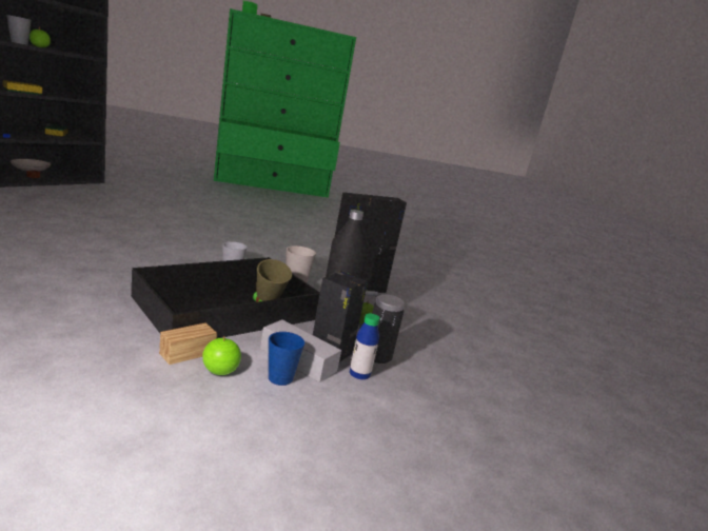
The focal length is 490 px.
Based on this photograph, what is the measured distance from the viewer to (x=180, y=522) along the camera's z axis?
0.629 metres

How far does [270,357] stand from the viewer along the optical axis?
938mm

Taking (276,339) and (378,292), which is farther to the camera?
(378,292)

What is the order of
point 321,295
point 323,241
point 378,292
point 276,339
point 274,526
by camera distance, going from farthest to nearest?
point 323,241 → point 378,292 → point 321,295 → point 276,339 → point 274,526

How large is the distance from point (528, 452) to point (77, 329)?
927mm

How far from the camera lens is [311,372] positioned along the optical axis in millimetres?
997

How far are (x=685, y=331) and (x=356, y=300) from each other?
1349 millimetres

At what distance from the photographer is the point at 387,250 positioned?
4.807 feet

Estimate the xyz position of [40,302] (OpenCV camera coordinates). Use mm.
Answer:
(-697, 83, 1071)

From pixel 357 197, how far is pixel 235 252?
14.68 inches

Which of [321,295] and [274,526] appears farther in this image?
[321,295]

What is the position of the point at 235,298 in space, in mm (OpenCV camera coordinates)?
(-312, 87, 1273)

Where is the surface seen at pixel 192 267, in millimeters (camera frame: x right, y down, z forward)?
(-419, 4, 1253)

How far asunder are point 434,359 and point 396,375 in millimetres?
144

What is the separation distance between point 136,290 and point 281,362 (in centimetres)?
45.4

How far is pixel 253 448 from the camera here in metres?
0.779

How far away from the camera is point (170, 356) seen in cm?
93.9

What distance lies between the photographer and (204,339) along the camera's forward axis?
0.983 m

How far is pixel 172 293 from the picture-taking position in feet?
4.041

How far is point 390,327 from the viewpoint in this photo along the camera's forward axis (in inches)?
42.17

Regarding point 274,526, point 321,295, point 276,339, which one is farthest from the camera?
point 321,295

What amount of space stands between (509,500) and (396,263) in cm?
111.2
